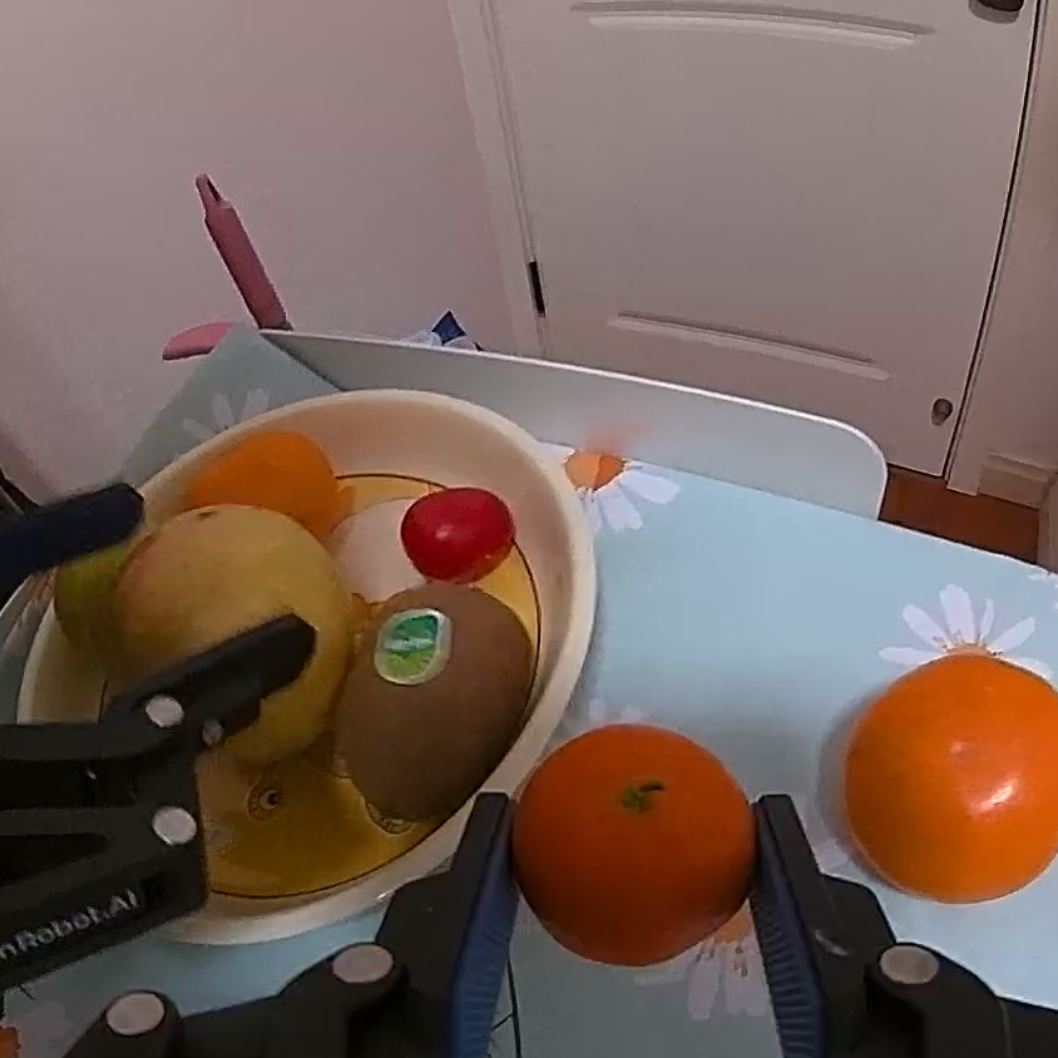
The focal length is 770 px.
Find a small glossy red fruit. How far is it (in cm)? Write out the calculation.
Position in the image: (454, 532)
Endpoints: (400, 535), (514, 535)
Apparent span = 514 − 400 = 114 px
Actual span ≈ 3.6 cm
Distance from the camera = focal length × actual span ÷ apparent span = 770 × 3.6 ÷ 114 = 24.3 cm
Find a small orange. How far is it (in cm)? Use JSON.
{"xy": [636, 848], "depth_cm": 9.8}
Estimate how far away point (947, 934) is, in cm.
17.5
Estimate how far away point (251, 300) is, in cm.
41.7
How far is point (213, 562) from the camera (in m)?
0.167
